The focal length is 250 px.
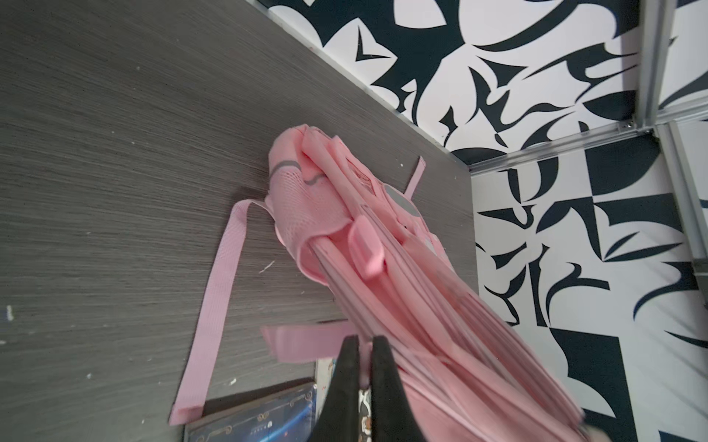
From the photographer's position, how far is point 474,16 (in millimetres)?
405

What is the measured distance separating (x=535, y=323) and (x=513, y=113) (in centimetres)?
54.4

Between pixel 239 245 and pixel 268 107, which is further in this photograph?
pixel 268 107

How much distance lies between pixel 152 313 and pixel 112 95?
0.194 meters

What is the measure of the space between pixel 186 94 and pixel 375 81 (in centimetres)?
37.3

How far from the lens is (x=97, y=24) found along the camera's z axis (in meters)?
0.231

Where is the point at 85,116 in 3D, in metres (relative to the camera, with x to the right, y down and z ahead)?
(-0.240, -0.079, 0.216)

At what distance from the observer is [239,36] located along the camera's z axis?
0.330 meters

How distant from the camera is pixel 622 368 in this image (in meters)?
0.568

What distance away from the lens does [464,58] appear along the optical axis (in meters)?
0.481

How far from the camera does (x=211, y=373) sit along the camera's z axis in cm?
25.3

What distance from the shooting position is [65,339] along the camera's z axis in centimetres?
19.1

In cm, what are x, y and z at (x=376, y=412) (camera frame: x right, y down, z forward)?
(0.4, 4.8, 6.4)

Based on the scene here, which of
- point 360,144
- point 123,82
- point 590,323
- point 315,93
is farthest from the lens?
point 590,323

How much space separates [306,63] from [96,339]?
410 millimetres

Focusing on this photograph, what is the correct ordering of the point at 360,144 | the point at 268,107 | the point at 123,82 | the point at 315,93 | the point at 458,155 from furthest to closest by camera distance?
the point at 458,155 → the point at 360,144 → the point at 315,93 → the point at 268,107 → the point at 123,82

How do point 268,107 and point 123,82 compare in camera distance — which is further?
point 268,107

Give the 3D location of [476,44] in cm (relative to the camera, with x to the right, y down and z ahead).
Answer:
(21.5, -29.1, 45.4)

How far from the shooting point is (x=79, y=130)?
21.2 centimetres

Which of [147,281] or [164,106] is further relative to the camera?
[164,106]

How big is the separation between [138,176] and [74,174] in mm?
40

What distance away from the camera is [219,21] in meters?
0.314

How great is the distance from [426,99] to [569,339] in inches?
26.87
